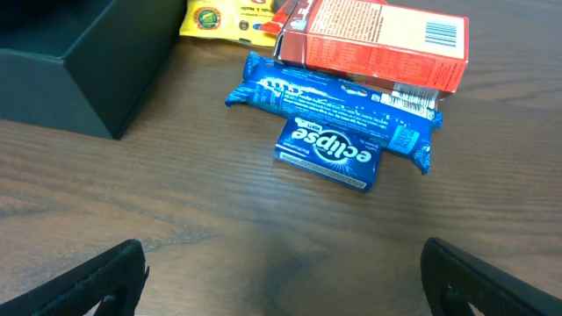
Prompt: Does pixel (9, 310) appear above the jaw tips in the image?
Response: No.

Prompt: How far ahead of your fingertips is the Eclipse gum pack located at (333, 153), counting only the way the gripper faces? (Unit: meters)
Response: 0.122m in the pointing direction.

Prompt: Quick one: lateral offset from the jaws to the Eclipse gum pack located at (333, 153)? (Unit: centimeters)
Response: Estimate: 4.0cm right.

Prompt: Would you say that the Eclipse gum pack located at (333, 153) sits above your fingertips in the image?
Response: Yes.

